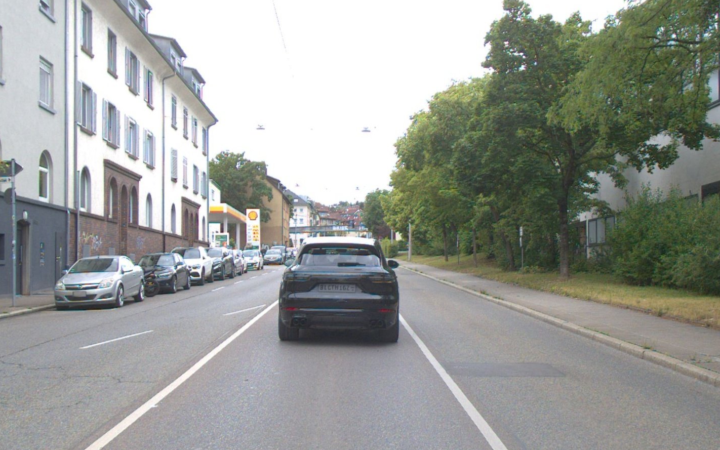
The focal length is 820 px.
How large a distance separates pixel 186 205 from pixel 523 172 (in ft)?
98.9

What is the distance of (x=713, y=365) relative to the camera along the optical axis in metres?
10.1

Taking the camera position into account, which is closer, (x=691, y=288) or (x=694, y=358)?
(x=694, y=358)

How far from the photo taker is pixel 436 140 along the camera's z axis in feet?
128

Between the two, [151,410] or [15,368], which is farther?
[15,368]

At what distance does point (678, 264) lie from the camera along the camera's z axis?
2163 cm

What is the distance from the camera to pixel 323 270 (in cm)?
1235

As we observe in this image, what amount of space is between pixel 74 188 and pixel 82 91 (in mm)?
3785

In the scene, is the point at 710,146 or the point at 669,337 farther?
the point at 710,146

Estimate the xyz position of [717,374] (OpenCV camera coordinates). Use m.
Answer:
(4.21, 1.67, 9.55)

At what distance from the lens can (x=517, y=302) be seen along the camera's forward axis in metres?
21.4

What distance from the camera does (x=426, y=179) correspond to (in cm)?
5139

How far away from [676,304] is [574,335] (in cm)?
408

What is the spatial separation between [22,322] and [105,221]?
1770cm

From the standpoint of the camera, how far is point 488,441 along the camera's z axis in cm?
651

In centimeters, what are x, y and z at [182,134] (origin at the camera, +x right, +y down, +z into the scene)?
(-1128, -547, 5212)

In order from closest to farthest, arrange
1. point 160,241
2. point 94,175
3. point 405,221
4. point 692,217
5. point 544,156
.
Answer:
point 692,217 → point 544,156 → point 94,175 → point 160,241 → point 405,221

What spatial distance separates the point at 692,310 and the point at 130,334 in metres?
10.8

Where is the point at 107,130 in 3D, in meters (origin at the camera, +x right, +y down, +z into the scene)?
(-10.96, -3.89, 35.58)

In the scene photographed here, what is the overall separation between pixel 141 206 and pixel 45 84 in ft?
42.8

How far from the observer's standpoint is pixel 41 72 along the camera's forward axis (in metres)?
28.1

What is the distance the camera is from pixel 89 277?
2212 cm

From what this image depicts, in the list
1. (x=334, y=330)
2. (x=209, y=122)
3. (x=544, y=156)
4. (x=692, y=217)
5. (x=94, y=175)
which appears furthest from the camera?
(x=209, y=122)
